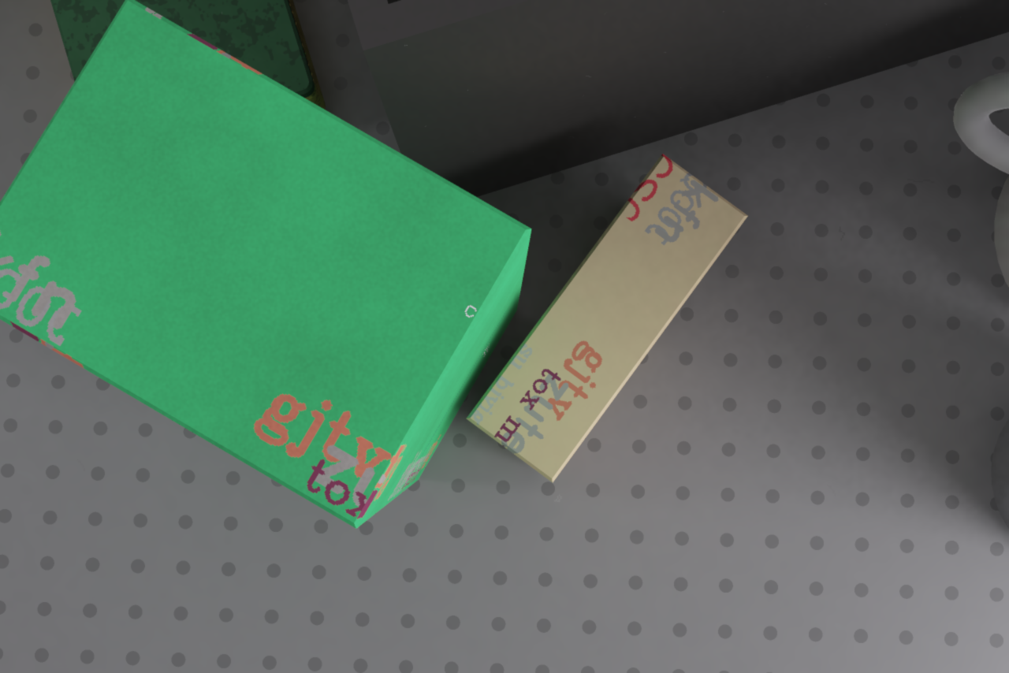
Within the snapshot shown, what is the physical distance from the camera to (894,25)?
12.79 inches

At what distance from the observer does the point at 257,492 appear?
375 millimetres

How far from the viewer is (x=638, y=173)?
38.3 centimetres

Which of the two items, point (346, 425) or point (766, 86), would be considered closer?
point (346, 425)

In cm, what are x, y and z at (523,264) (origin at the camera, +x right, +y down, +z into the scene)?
(0.4, -1.6, 25.9)

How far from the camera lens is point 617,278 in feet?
1.02

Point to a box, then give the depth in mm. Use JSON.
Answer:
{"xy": [255, 266], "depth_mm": 213}

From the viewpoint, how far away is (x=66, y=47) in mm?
355

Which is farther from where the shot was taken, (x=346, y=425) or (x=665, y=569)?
(x=665, y=569)

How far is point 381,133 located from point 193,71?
0.17m

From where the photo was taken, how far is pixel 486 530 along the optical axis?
14.75 inches

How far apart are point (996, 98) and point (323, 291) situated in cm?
20.9

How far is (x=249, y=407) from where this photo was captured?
21.2 cm

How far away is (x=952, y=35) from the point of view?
1.194ft

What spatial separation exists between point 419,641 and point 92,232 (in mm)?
203

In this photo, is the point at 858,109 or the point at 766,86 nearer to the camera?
the point at 766,86

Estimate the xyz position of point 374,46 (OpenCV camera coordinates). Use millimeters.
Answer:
(-24, -53, 212)

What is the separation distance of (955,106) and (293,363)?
0.23 meters
